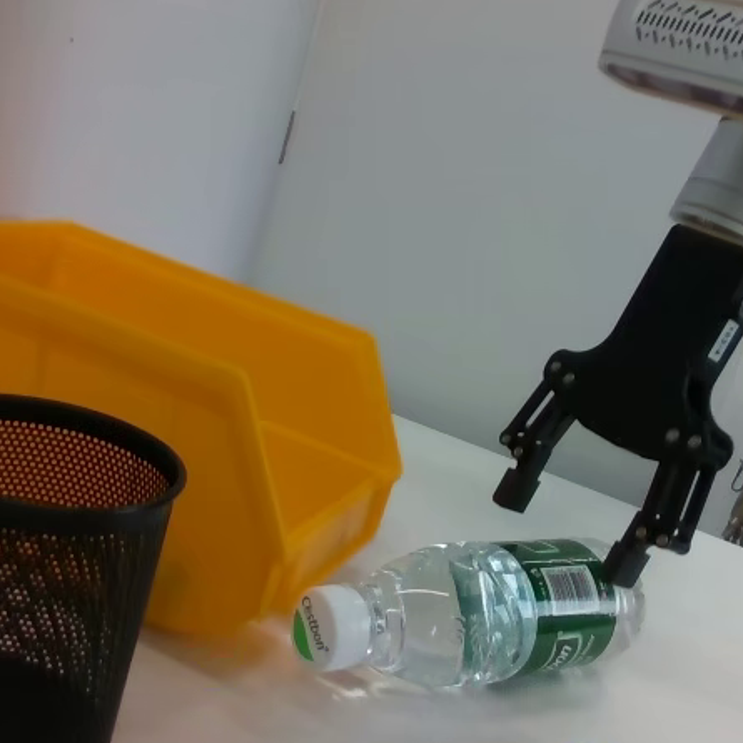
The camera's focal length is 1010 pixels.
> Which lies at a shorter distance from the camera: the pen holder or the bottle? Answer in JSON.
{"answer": "pen holder"}
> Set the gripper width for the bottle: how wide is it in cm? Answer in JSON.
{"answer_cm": 6.1}
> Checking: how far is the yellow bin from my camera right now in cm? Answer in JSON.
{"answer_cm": 38.8}
